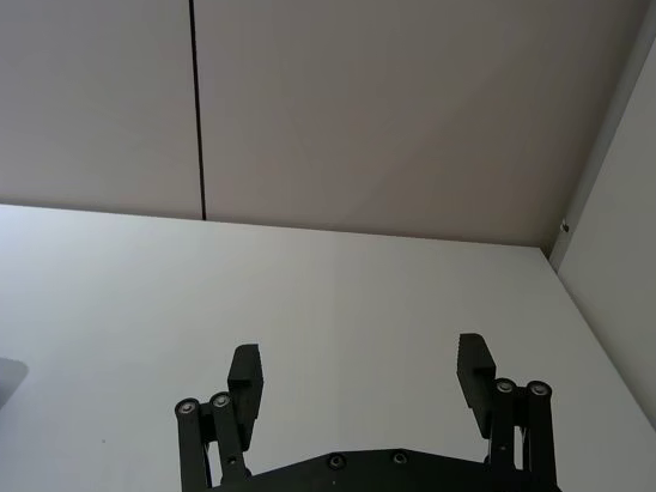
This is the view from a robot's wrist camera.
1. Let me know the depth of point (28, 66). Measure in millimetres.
around 492 mm
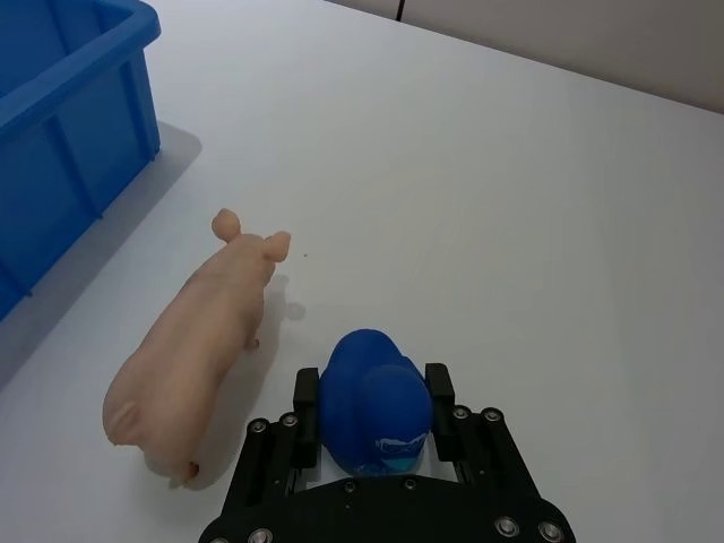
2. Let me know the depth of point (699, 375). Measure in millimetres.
around 218 mm
